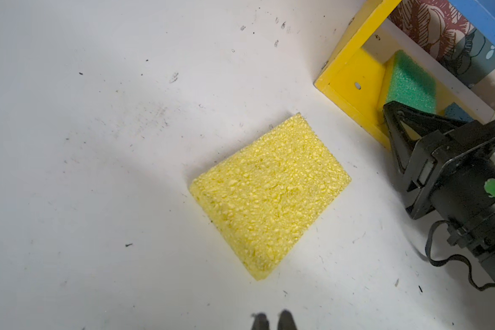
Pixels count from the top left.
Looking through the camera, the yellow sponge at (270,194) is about 21 centimeters away.
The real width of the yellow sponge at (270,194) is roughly 7 centimeters.
